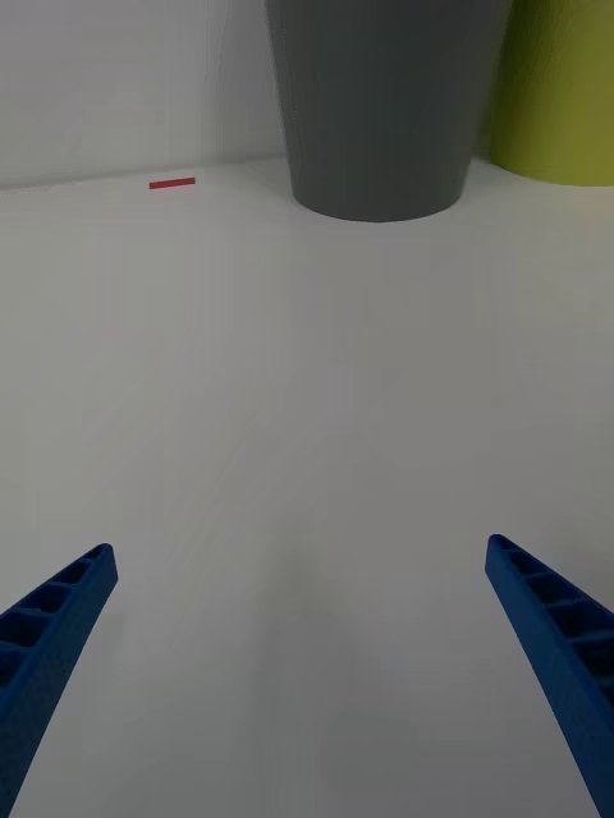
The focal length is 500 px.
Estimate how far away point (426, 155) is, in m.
0.38
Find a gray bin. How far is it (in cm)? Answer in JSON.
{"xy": [365, 109], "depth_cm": 35.4}
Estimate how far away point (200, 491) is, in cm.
22.0
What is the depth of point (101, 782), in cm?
14.5
